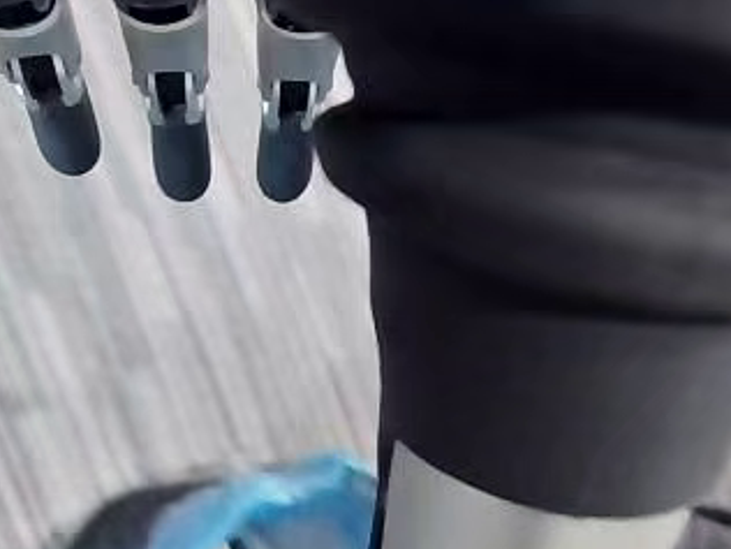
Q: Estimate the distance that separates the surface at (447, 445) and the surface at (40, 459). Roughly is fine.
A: Around 56 cm, point to point.
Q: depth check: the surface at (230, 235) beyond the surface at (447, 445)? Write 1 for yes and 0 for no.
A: 1
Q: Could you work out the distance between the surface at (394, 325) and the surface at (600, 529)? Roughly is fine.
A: About 3 cm.
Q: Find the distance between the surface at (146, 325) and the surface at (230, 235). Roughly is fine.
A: Somewhere around 13 cm.
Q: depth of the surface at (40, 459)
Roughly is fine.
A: Its depth is about 54 cm.
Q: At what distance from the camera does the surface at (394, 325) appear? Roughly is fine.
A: Maybe 7 cm.
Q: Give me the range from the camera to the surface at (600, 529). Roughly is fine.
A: Roughly 7 cm.
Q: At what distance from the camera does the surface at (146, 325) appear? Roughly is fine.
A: That's 62 cm.
